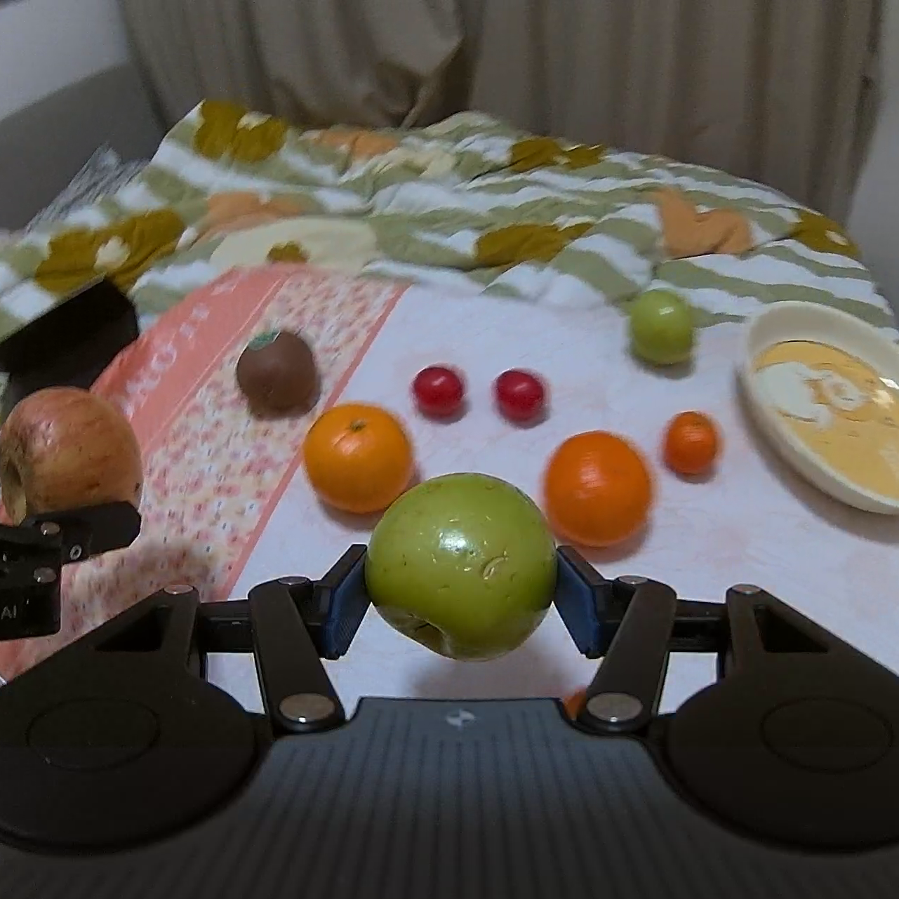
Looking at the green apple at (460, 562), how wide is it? about 46 mm
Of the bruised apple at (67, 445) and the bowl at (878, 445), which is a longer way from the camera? the bowl
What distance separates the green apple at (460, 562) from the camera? about 114 mm
